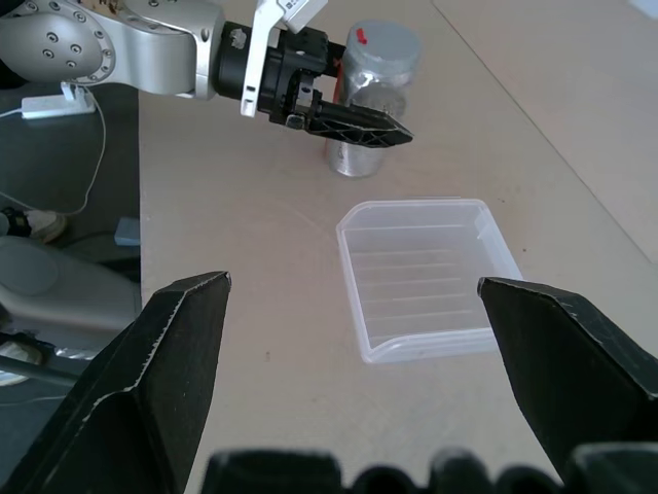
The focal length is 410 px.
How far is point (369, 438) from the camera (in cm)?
25.2
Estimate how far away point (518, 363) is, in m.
0.087
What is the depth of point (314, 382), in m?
0.266
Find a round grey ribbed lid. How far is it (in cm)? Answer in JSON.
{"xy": [382, 46], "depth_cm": 27.9}
